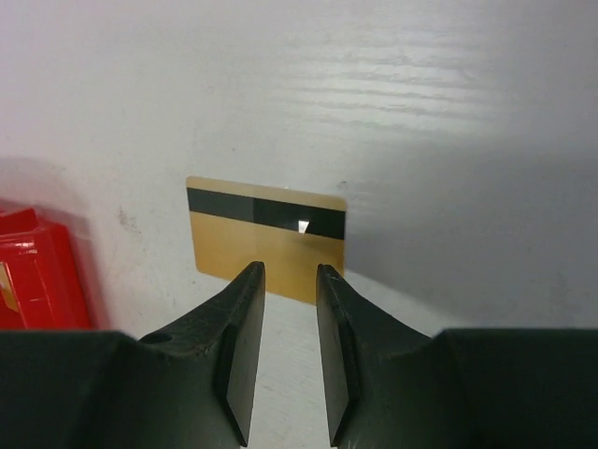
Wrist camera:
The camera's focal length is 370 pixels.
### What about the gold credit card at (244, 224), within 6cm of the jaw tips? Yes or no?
yes

